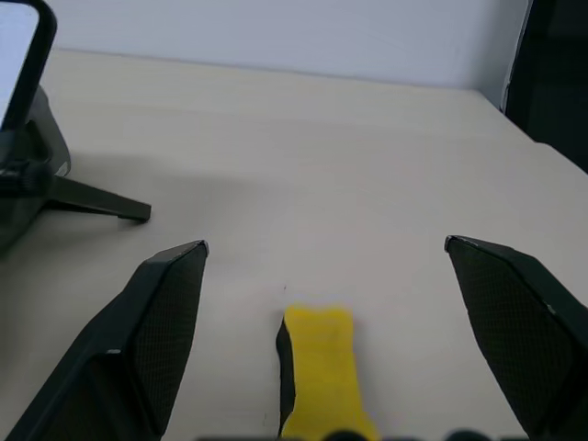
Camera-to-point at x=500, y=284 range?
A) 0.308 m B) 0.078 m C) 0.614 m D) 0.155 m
B
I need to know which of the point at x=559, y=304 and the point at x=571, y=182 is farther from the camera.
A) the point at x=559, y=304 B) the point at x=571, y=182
B
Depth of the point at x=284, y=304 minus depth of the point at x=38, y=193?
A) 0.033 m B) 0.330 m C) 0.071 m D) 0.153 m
C
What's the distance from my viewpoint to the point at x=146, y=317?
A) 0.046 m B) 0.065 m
B
